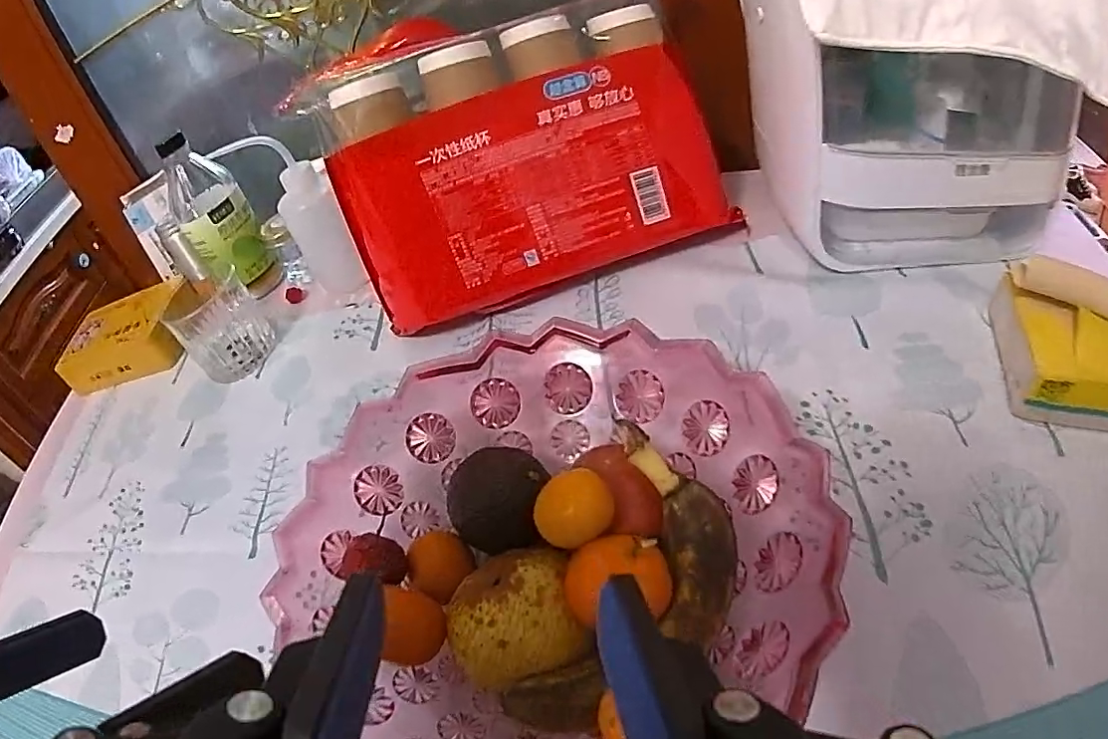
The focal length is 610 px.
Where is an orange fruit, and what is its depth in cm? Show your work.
Position in the image: (573, 511)
Endpoints: (536, 526), (609, 489)
Size in pixels = √((609 - 536)² + (526 - 489)²) = 82 px
Physical size ≈ 3.5 cm
Distance from the camera = focal length · physical size / size in pixels = 610 · 3.5 / 82 = 26.0 cm
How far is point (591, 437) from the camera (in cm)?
34.6
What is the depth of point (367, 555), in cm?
29.5
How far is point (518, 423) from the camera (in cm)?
35.8
